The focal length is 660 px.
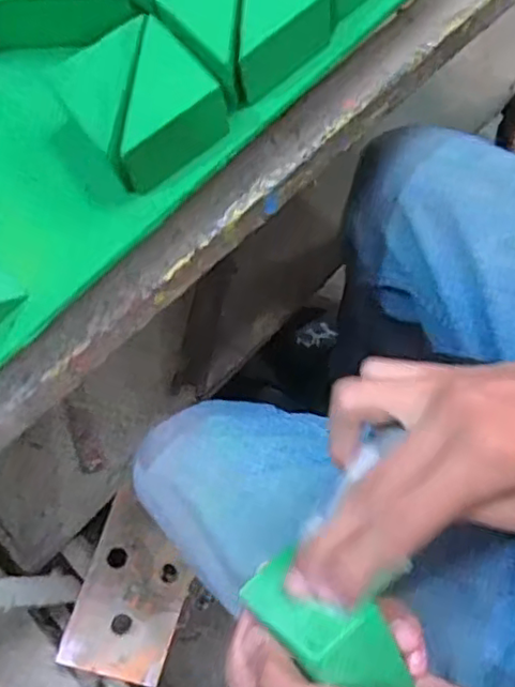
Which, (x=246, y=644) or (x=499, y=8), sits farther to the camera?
(x=499, y=8)

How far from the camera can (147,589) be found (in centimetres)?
59.7

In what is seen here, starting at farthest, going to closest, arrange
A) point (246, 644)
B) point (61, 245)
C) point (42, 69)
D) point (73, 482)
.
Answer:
1. point (73, 482)
2. point (42, 69)
3. point (61, 245)
4. point (246, 644)

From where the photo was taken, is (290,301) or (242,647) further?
(290,301)

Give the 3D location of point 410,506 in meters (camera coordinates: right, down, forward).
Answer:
(0.055, 0.058, 0.231)

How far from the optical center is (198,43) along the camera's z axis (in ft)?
1.024

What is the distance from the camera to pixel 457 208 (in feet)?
1.378

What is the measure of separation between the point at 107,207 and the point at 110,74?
0.060 m

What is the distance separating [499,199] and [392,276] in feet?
0.314

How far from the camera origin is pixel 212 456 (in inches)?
15.90

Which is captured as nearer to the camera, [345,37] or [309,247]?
[345,37]

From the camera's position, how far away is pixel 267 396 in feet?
2.841

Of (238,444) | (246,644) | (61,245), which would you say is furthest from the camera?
(238,444)

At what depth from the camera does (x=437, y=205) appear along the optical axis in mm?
428

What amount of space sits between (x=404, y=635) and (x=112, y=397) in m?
0.423

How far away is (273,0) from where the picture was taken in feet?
1.039

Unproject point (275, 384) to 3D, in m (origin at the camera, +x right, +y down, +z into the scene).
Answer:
(0.025, 0.056, 0.889)

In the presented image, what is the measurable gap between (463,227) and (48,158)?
0.247 metres

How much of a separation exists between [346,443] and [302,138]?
0.187 meters

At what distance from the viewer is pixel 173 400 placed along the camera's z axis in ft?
2.007

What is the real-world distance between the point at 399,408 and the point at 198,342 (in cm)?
42.7

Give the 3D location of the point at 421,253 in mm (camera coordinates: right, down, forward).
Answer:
(109, -60, 436)

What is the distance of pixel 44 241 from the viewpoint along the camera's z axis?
0.323m
